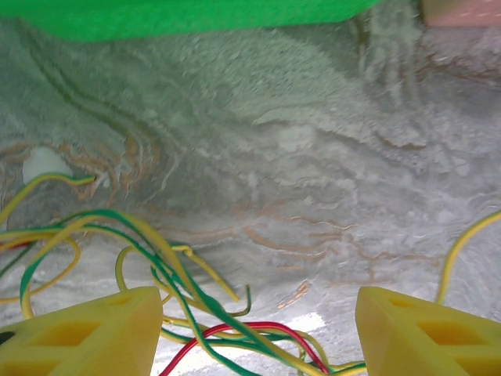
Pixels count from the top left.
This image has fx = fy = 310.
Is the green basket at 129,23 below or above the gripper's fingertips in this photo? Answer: above
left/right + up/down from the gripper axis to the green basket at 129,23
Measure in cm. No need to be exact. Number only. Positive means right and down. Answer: -6, -8
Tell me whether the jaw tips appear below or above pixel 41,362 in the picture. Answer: above
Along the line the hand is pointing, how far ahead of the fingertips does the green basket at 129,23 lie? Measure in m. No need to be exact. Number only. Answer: 0.08
